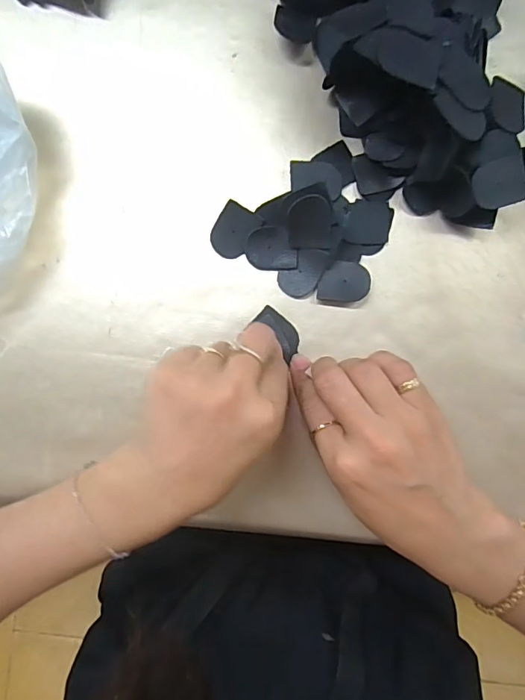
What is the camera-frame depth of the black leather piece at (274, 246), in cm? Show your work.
Edges: (245, 251), (297, 251)
Physical size parallel to the image plane ~ 3.5 cm
Size in the image = 297 - 245 = 52 px
Focal length ~ 450 px
Distance = focal length * physical size / size in the image = 450 * 3.5 / 52 = 30.3 cm
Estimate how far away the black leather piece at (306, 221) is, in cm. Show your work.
Edges: (310, 194), (310, 249)
Physical size parallel to the image plane ~ 3.4 cm
Size in the image = 249 - 194 = 55 px
Distance = focal length * physical size / size in the image = 450 * 3.4 / 55 = 27.8 cm
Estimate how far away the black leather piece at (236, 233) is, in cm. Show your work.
Edges: (248, 209), (219, 255)
Physical size parallel to the image plane ~ 3.6 cm
Size in the image = sqrt((248 - 219)**2 + (255 - 209)**2) = 54 px
Distance = focal length * physical size / size in the image = 450 * 3.6 / 54 = 30.0 cm
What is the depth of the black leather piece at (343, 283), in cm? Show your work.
Edges: (317, 286), (370, 286)
Physical size parallel to the image plane ~ 3.5 cm
Size in the image = 370 - 317 = 53 px
Distance = focal length * physical size / size in the image = 450 * 3.5 / 53 = 29.7 cm
